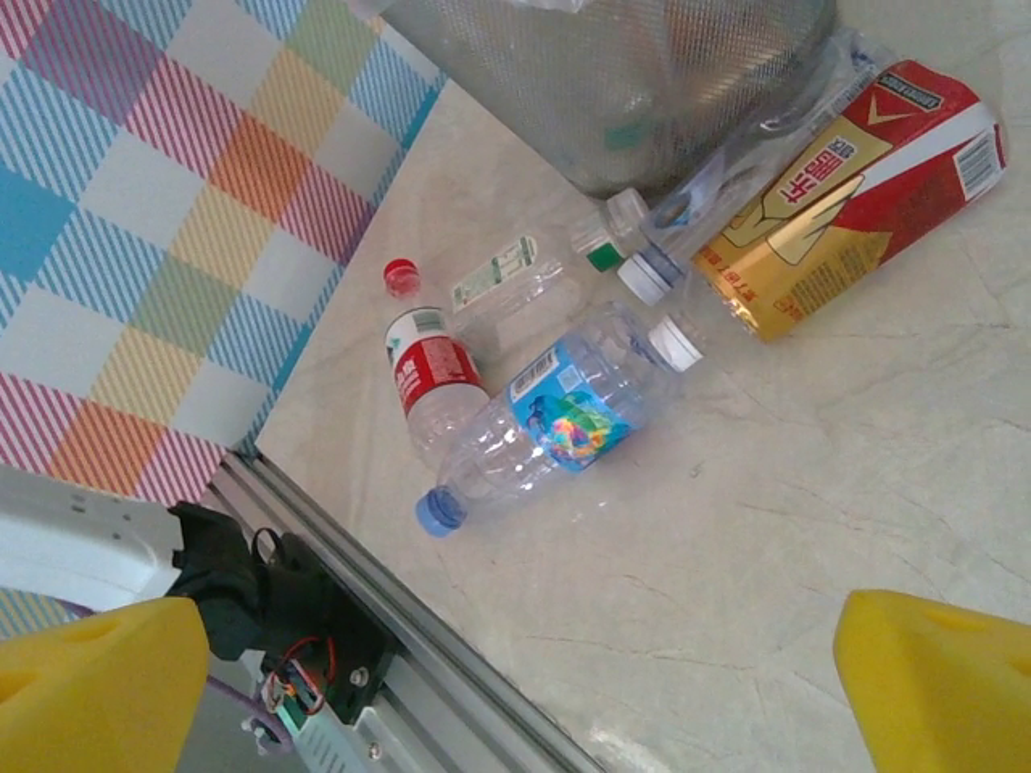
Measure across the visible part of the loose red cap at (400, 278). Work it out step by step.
Actual size ~ 3.5 cm
Edge pixels: (395, 260), (407, 297)
Size in pixels = sqrt((407 - 395)**2 + (297 - 260)**2) = 39 px
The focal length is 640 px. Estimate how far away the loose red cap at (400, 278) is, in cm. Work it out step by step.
Distance from the camera = focal length * actual size / size in pixels = 640 * 3.5 / 39 = 57.4 cm
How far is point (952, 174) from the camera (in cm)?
28.8
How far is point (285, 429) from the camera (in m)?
0.689
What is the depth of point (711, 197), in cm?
36.4
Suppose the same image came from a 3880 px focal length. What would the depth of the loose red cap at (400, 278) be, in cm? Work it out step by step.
Distance from the camera = focal length * actual size / size in pixels = 3880 * 3.5 / 39 = 348.2 cm
